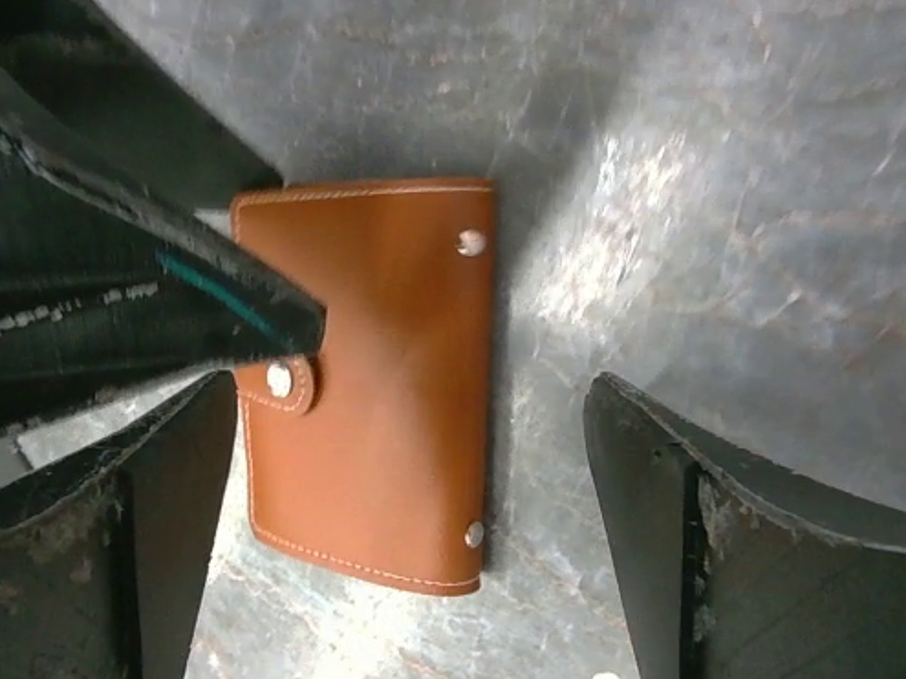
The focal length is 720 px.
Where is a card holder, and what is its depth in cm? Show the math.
Pixel: (366, 431)
Edge pixels: (361, 183), (375, 582)
Size in the image = sqrt((375 - 361)^2 + (582 - 183)^2) = 399 px
True size: about 10.3 cm
Distance = focal length * true size / size in the image = 720 * 10.3 / 399 = 18.6 cm
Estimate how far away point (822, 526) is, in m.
0.071
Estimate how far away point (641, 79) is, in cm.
15.8
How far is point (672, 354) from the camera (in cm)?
15.8
